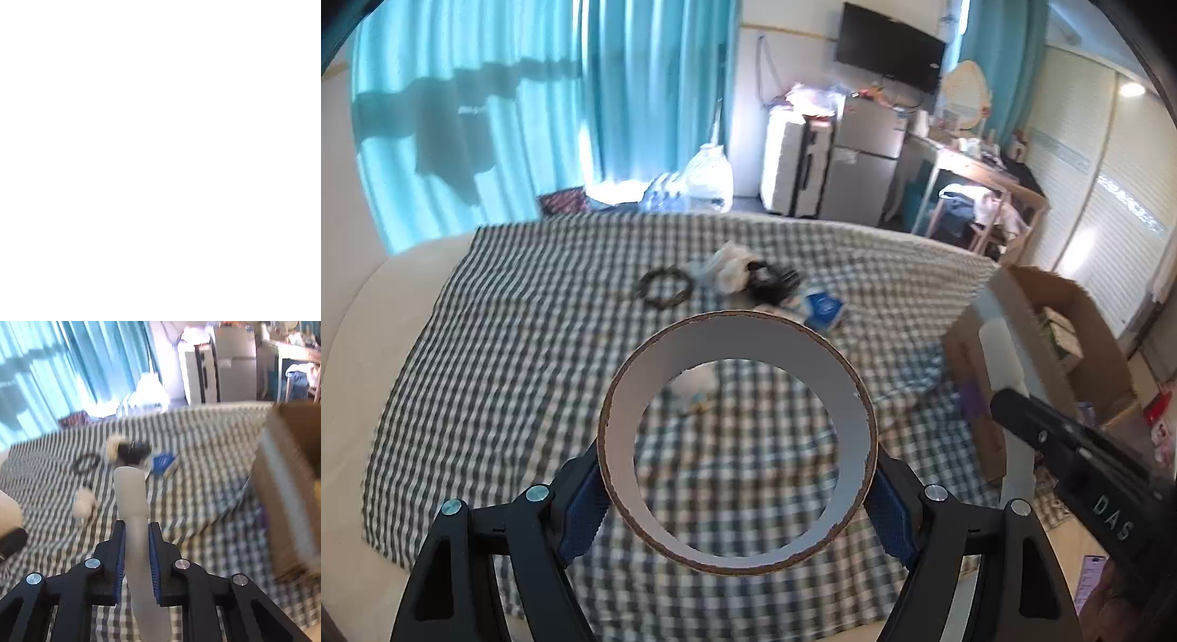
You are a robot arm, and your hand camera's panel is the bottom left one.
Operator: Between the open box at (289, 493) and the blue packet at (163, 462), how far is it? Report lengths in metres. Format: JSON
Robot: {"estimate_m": 0.252}
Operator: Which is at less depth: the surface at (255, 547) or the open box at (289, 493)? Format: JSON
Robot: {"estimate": "open box at (289, 493)"}
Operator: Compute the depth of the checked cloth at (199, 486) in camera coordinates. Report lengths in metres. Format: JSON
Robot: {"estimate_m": 0.359}
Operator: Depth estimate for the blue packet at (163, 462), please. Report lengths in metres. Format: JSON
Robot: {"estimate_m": 0.386}
